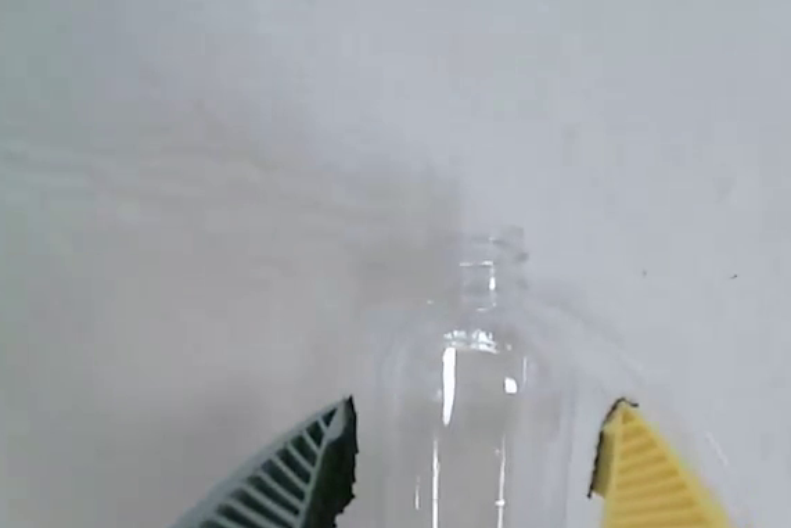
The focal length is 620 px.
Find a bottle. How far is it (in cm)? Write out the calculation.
Position in the image: (474, 384)
Endpoints: (387, 441), (568, 441)
Span in pixels = 568 − 387 = 181 px
Physical span ≈ 4.5 cm
Distance from the camera = focal length × physical span ÷ span in pixels = 620 × 4.5 ÷ 181 = 15.4 cm
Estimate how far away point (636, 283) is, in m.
0.142
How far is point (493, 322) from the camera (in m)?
0.148
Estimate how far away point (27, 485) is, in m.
0.177
